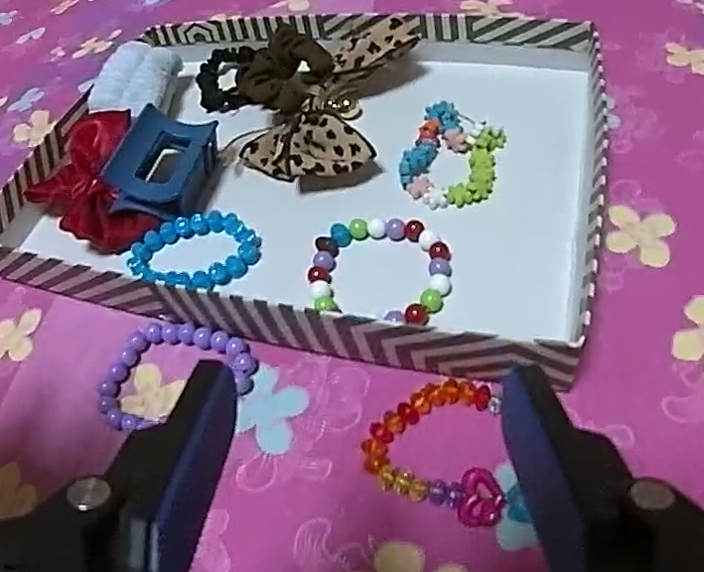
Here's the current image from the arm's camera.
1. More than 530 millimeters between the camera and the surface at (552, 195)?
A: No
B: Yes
A: No
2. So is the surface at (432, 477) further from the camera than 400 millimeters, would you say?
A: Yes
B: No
B: No
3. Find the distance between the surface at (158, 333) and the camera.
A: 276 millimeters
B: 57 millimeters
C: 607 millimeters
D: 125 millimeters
A: 276 millimeters
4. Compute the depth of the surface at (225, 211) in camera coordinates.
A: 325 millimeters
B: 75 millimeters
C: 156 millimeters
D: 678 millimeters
A: 325 millimeters
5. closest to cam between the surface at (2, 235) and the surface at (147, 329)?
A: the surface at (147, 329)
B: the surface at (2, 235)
A: the surface at (147, 329)
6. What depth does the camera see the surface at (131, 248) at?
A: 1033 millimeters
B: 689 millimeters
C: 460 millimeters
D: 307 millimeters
D: 307 millimeters
